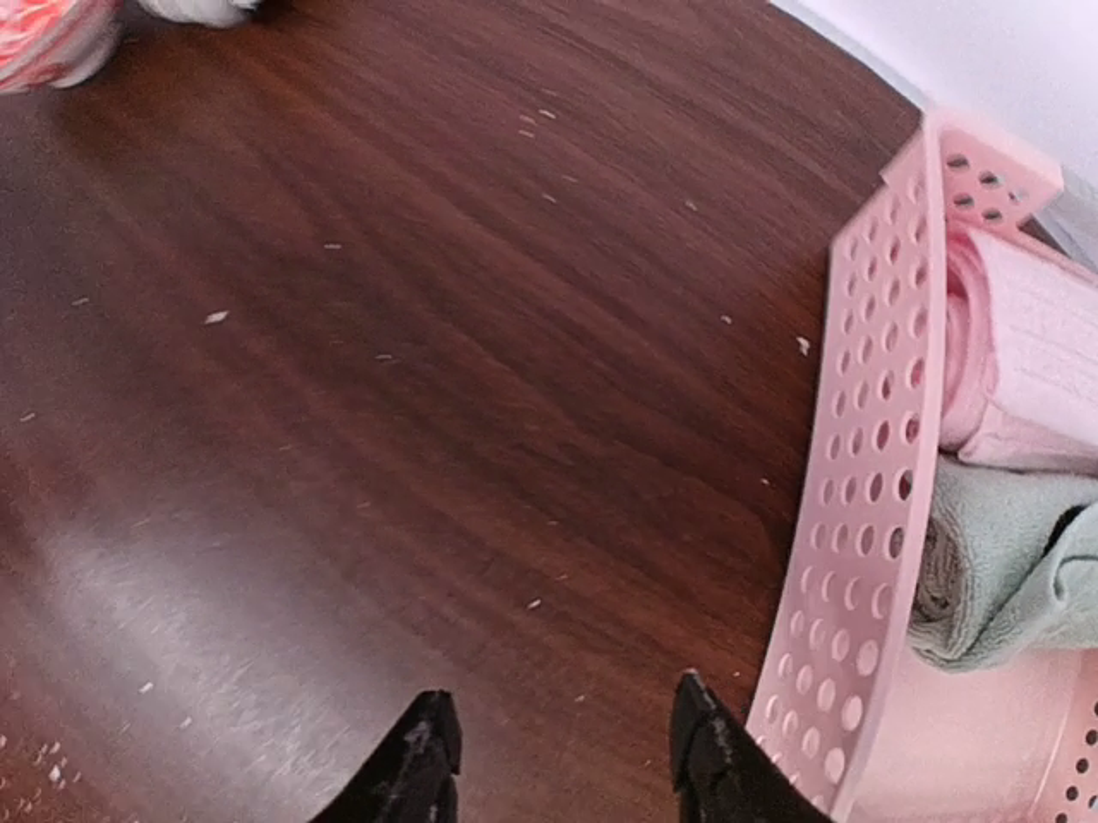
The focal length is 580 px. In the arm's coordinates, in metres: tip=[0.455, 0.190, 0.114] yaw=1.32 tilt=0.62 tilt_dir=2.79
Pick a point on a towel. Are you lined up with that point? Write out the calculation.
Towel: at (1007, 575)
Where the gripper would land if it went straight down: (547, 628)
Offset right in the picture ~ 0.141 m
Offset up in the picture ~ 0.008 m
Picture right, in the arm's axes = (cos(yaw), sin(yaw)) = (cos(1.32), sin(1.32)) = (0.248, 0.969)
Picture up, in the arm's axes = (-sin(yaw), cos(yaw)) = (-0.969, 0.248)
Move = offset right * picture right + offset up * picture up = 0.141 * (0.248, 0.969) + 0.008 * (-0.969, 0.248) = (0.027, 0.139) m
New position = tip + move = (0.455, 0.190) + (0.027, 0.139) = (0.482, 0.329) m
Distance to move = sqrt(0.027**2 + 0.139**2) = 0.142 m
Lined up (within 0.02 m)? 0.142 >= 0.02, so no
